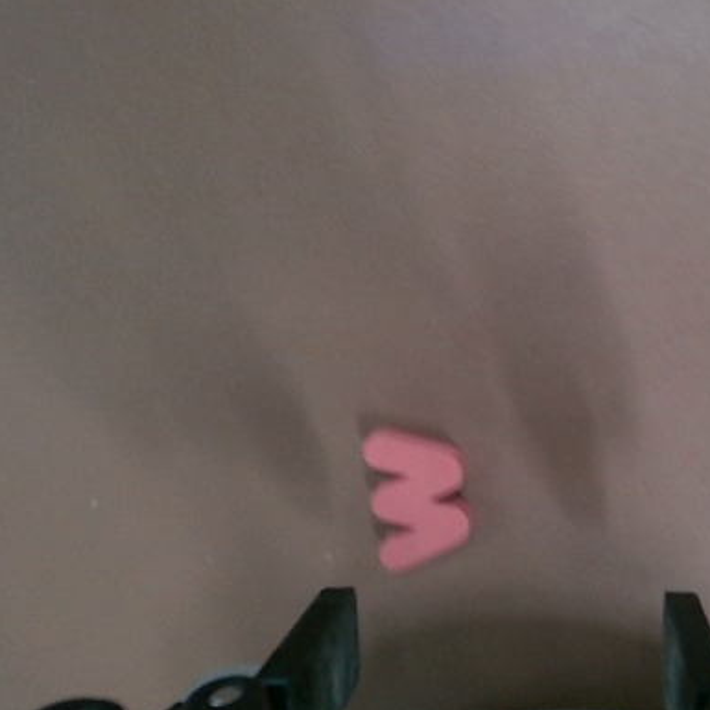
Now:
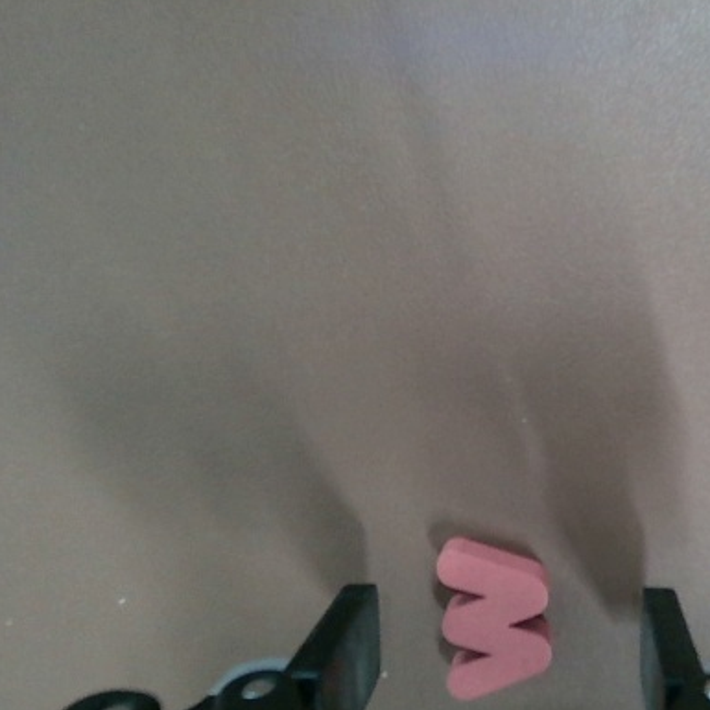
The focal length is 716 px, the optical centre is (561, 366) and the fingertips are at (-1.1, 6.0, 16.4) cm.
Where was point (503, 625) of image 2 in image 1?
[424, 501]
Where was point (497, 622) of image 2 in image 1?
[418, 499]
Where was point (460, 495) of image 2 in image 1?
[386, 393]
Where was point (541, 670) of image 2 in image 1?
[460, 542]
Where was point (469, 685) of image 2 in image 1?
[397, 557]
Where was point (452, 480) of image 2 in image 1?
[380, 383]
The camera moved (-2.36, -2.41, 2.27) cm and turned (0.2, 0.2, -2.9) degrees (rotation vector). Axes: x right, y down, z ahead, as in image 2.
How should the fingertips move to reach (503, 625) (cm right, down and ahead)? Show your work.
In image 1: (424, 501)
Lens distortion: small
Corrected for the turn = (424, 501) rotated by (-0.2, -0.2, 2.9) degrees = (415, 497)
Disparity in y = 497 - 625 = -128 px
Pixels from centre = 497 - 366 = 131 px
Depth = (focal length * move down - pixels from centre * move ahead) / disparity = (716 * (-2.41) - 131 * 2.27) / (-128) = (-1725.56 - 297.37) / (-128) = -2022.93 / (-128) = 15.8 cm
Right of the camera = (x - centre x) * depth / focal length = (503 - 561) * 15.8 / 716 = -1.3 cm
Down from the camera = (y - centre y) * depth / focal length = (625 - 366) * 15.8 / 716 = 5.7 cm
Offset = (right, down, depth) - fingertips = (-1.3, 5.7, 15.8) - (-1.1, 6.0, 16.4) = (-0.2, -0.3, -0.6) cm
Between the fingers? yes
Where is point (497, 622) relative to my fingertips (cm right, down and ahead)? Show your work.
In image 1: (418, 499)
Lens distortion: small
Corrected for the turn = (418, 499) rotated by (-0.2, -0.2, 2.9) degrees = (409, 494)
Disparity in y = 494 - 622 = -128 px
Pixels from centre = 494 - 366 = 128 px
Depth = (focal length * move down - pixels from centre * move ahead) / disparity = (716 * (-2.41) - 128 * 2.27) / (-128) = (-1725.56 - 290.56) / (-128) = -2016.12 / (-128) = 15.8 cm
Right of the camera = (x - centre x) * depth / focal length = (497 - 561) * 15.8 / 716 = -1.4 cm
Down from the camera = (y - centre y) * depth / focal length = (622 - 366) * 15.8 / 716 = 5.6 cm
Offset = (right, down, depth) - fingertips = (-1.4, 5.6, 15.8) - (-1.1, 6.0, 16.4) = (-0.3, -0.4, -0.6) cm
Between the fingers? yes
